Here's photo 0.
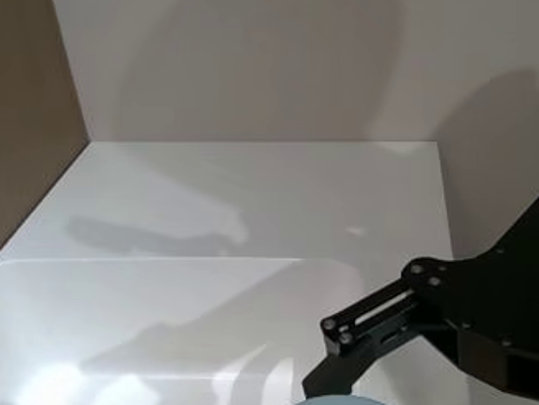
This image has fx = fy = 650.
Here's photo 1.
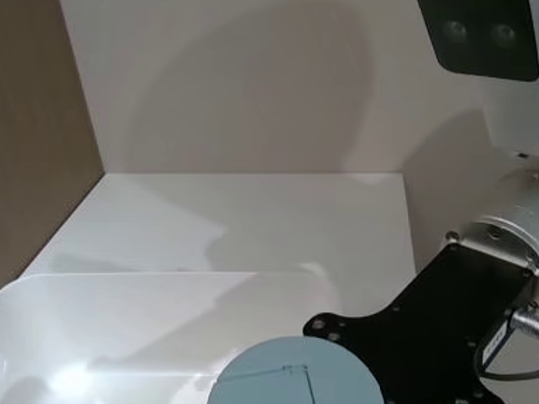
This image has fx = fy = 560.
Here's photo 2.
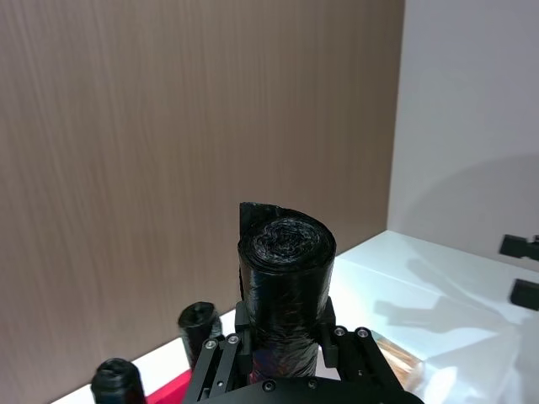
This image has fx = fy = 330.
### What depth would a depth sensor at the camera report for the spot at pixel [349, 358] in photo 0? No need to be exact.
It's 239 millimeters away.

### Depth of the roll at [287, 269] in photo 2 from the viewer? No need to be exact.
Close to 152 millimeters.

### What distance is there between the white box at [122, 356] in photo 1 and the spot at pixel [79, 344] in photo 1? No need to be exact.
Estimated: 43 millimeters.

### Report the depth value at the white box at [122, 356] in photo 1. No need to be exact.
Maybe 531 millimeters.

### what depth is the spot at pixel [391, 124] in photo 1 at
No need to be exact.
Its depth is about 828 millimeters.

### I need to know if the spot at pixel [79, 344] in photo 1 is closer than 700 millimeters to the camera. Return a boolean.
True

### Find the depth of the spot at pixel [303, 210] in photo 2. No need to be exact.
Its depth is about 705 millimeters.

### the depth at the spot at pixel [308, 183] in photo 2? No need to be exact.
Depth: 699 millimeters.

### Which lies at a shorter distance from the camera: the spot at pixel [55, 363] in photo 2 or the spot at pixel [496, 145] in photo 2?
Looks like the spot at pixel [55, 363] in photo 2.

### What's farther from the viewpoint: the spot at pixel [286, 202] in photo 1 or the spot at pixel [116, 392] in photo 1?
The spot at pixel [286, 202] in photo 1 is the farther one.

